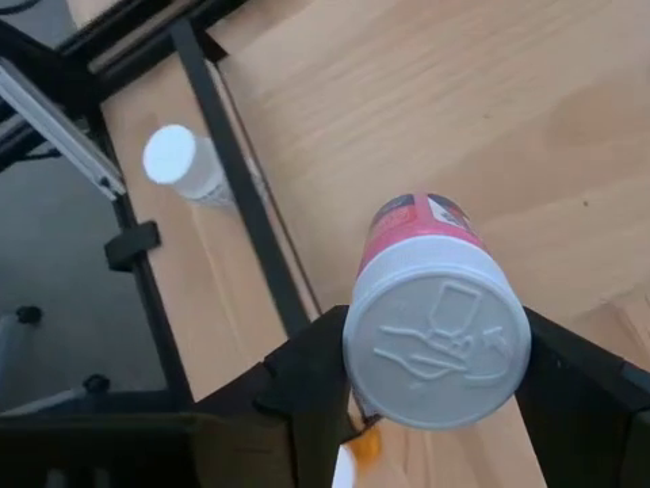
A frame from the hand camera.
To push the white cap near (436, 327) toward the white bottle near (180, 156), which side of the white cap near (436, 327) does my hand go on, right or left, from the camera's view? right
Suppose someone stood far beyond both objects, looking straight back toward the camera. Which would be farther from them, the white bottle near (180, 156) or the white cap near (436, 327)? the white cap
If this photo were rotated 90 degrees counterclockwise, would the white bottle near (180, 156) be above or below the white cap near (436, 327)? below
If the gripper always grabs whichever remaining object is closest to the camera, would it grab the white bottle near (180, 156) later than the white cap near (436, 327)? yes
